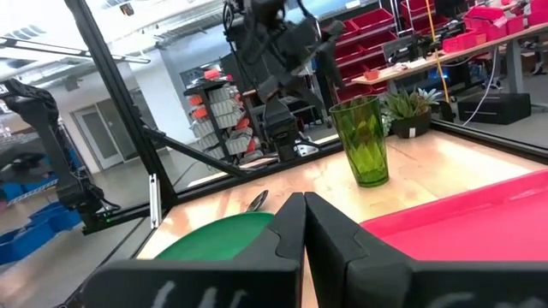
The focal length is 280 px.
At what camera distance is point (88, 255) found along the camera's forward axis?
2.635 m

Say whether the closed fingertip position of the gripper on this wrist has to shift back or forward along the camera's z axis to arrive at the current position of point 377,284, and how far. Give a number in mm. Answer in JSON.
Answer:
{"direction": "back", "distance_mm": 64}

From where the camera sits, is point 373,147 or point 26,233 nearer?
point 373,147

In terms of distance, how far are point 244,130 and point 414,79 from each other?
6.070ft

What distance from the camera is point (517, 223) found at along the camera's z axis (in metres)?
0.318

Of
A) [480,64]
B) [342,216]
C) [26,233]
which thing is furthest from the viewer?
[480,64]

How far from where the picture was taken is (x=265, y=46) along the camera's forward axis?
1.524 feet

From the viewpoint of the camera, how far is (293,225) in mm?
74

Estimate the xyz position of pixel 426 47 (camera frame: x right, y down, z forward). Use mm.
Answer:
(1414, -999, 2547)

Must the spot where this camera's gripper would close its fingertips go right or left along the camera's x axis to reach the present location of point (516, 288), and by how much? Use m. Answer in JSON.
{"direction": "right", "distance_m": 0.020}

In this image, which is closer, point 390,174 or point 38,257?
point 390,174

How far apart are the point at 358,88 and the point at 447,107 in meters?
2.911

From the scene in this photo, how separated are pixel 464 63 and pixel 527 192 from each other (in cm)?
366.3

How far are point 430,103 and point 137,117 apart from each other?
0.728m

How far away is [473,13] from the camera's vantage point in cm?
251.0

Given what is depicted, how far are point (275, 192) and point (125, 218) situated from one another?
47.0 centimetres

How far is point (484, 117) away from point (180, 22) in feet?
15.392

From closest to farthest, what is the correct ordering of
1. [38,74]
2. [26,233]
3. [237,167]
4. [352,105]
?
[352,105]
[237,167]
[26,233]
[38,74]

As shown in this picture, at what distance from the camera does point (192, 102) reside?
2755mm

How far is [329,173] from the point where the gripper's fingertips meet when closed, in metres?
0.552

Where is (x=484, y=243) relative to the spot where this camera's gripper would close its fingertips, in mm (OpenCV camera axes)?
(225, 81, 198)

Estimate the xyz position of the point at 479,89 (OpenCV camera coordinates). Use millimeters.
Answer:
(2441, -782, 3266)

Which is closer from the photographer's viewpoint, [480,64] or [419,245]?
[419,245]

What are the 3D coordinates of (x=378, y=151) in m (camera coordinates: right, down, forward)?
(0.190, -0.007, 0.503)

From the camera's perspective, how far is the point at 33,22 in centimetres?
349.6

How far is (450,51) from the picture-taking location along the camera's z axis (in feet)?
8.188

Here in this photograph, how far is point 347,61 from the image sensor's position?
3631 millimetres
